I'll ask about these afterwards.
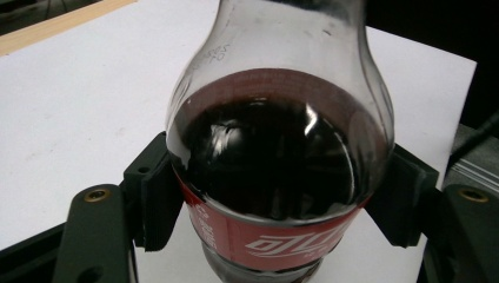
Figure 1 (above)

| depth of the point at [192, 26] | 39.1 centimetres. |
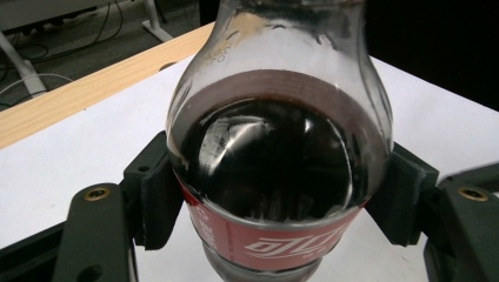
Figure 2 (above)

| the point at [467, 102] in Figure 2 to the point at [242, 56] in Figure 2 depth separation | 30.4 centimetres. |
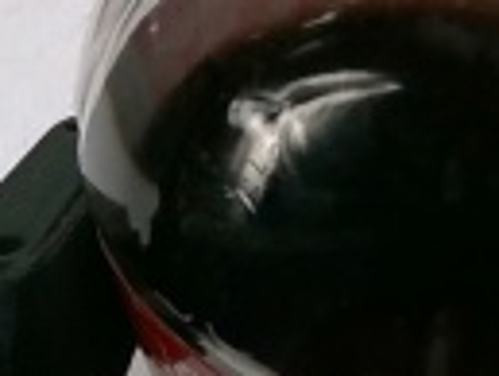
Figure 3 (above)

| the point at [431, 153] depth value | 6.4 centimetres. |
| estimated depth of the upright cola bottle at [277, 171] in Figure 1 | 6.5 centimetres. |
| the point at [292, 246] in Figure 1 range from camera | 7.4 centimetres. |
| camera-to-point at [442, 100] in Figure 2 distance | 37.2 centimetres. |
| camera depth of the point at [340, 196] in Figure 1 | 6.7 centimetres. |
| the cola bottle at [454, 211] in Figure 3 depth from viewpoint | 6.4 centimetres. |
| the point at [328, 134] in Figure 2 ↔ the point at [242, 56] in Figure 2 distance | 3.0 centimetres. |
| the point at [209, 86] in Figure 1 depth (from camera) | 7.0 centimetres. |
